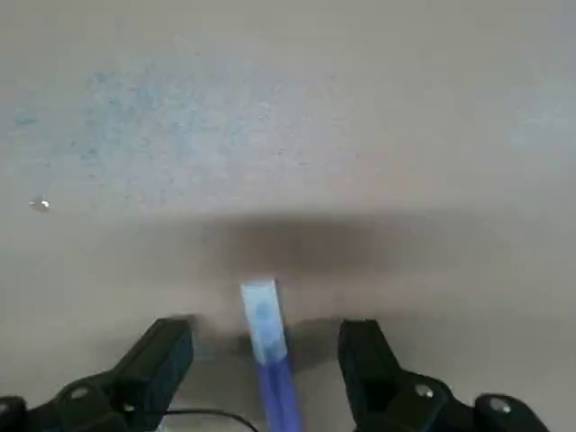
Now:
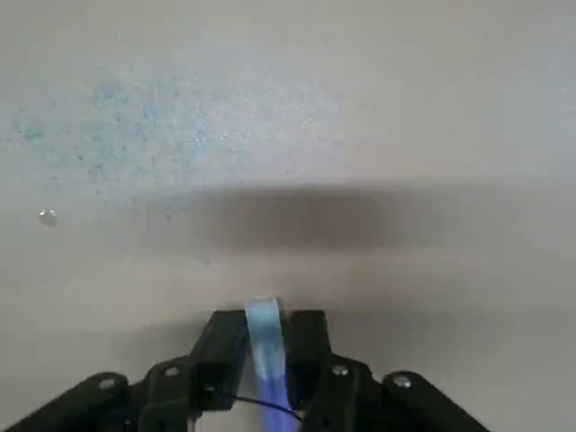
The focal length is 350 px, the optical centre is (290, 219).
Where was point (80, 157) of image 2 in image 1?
[75, 144]
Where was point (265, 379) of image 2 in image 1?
[262, 363]
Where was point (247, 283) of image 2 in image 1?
[244, 265]
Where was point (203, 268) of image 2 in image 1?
[200, 252]
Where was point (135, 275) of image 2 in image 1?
[131, 262]
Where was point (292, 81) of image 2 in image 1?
[284, 64]
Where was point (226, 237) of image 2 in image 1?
[222, 219]
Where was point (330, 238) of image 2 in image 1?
[327, 217]
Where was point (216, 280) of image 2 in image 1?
[213, 263]
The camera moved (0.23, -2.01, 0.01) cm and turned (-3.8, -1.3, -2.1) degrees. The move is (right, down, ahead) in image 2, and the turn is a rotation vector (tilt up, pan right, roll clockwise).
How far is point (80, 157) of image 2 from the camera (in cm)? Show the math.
In image 1: (75, 144)
Lens distortion: small
Without the rotation = (75, 144) rotated by (3.8, 1.3, 2.1) degrees = (86, 113)
Shift in y = 113 - 157 = -44 px
Pixels from centre = 113 - 219 = -106 px
Depth = (focal length * move down - pixels from centre * move ahead) / shift = (350 * (-2.01) - (-106) * 0.01) / (-44) = (-703.5 - (-1.06)) / (-44) = -702.44 / (-44) = 16.0 cm
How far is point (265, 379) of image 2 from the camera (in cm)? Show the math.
In image 1: (262, 363)
Lens distortion: small
Without the rotation = (262, 363) rotated by (3.8, 1.3, 2.1) degrees = (266, 335)
Shift in y = 335 - 379 = -44 px
Pixels from centre = 335 - 219 = 116 px
Depth = (focal length * move down - pixels from centre * move ahead) / shift = (350 * (-2.01) - 116 * 0.01) / (-44) = (-703.5 - 1.16) / (-44) = -704.66 / (-44) = 16.0 cm
